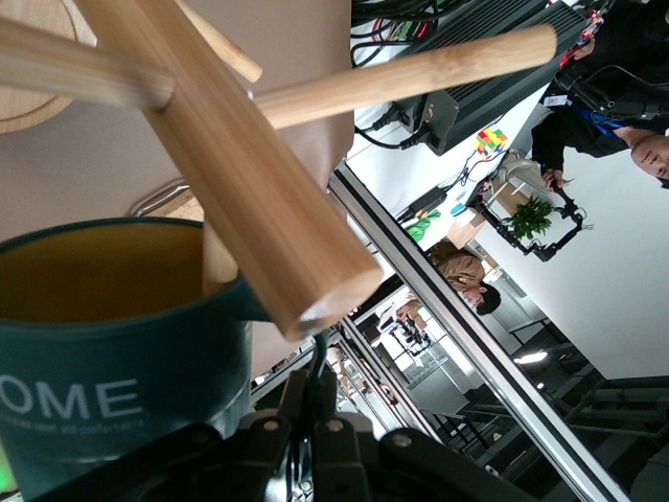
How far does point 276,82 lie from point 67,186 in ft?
0.77

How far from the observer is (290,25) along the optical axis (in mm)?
395

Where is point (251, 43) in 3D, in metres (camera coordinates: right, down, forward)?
(-0.082, -0.202, 0.383)

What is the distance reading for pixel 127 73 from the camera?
77 millimetres

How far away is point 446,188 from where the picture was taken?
4.025ft

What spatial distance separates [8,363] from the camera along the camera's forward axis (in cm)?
9.0

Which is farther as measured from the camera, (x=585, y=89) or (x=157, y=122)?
(x=585, y=89)

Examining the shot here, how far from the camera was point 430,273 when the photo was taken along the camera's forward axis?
61.1 centimetres

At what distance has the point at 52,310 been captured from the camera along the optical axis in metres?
0.14

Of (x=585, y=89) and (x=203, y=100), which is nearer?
(x=203, y=100)

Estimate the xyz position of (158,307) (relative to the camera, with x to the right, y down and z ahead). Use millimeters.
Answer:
(-67, 20, 152)

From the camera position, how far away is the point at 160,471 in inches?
3.80

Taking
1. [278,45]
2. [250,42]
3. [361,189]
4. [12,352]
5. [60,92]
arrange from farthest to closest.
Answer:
1. [361,189]
2. [278,45]
3. [250,42]
4. [12,352]
5. [60,92]

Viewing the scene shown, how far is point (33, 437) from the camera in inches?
3.91

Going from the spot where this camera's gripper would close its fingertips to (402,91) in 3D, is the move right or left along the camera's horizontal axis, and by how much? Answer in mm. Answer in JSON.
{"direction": "right", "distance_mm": 28}

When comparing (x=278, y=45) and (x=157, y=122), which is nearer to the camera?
(x=157, y=122)

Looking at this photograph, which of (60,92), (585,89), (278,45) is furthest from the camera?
(585,89)

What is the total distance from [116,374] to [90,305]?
66 mm

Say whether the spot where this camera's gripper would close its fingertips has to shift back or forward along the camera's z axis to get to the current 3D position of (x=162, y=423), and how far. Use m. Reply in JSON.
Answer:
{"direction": "back", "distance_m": 0.057}

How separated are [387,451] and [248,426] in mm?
40

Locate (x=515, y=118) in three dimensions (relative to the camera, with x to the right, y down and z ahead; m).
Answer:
(0.506, -0.389, 1.144)

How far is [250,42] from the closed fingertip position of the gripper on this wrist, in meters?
0.35

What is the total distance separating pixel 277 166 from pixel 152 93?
3.0 cm

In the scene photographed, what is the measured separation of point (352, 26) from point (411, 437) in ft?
1.52

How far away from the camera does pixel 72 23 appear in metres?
0.27

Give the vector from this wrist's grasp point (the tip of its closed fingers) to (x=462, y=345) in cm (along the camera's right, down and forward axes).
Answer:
(19.1, 6.8, 42.1)
